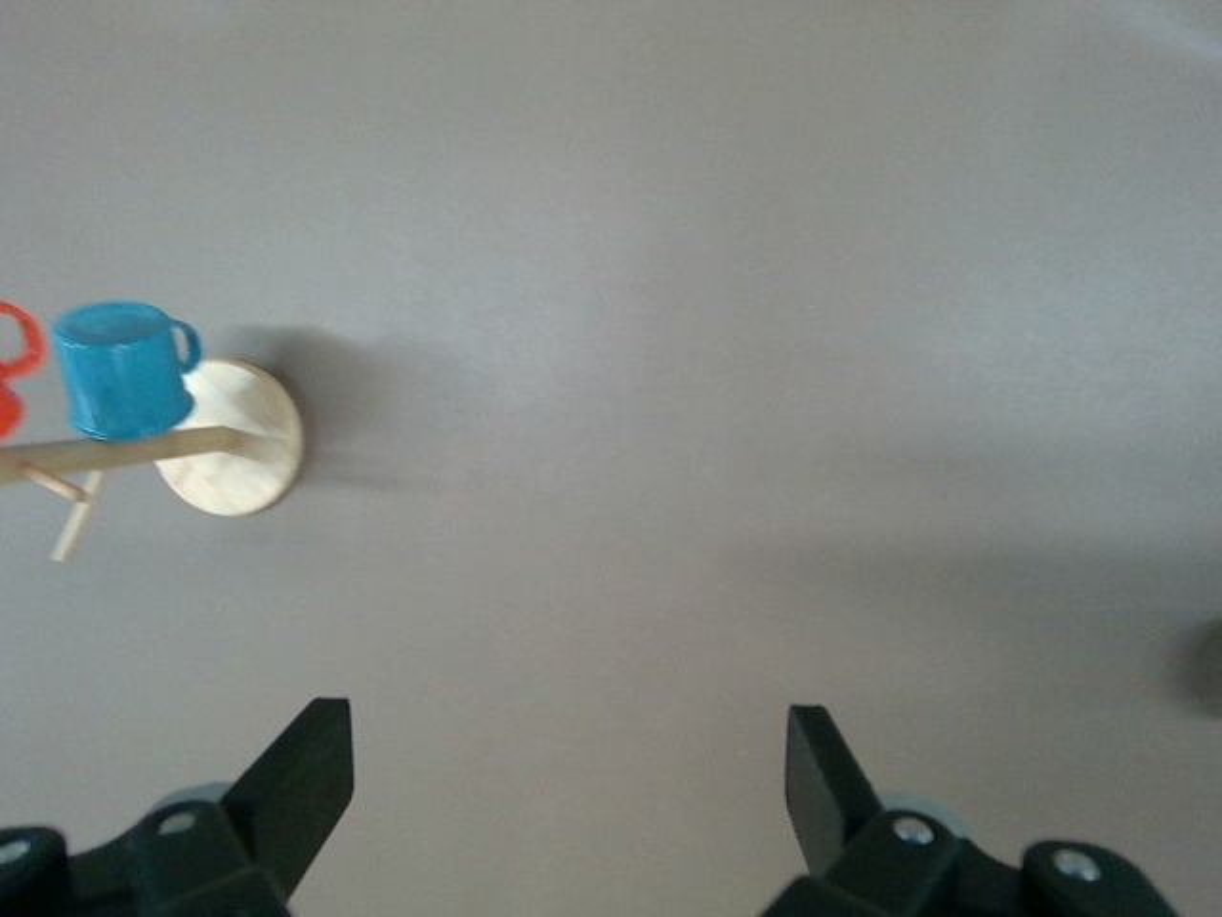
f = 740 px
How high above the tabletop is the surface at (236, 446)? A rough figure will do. approx. 2 centimeters
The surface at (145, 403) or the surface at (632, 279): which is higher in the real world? the surface at (145, 403)
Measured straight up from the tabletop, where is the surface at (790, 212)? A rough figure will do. approx. 0 centimeters
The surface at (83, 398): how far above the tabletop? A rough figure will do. approx. 15 centimeters
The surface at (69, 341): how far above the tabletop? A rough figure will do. approx. 17 centimeters
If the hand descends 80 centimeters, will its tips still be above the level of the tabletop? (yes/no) no
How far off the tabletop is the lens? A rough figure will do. approx. 58 centimeters
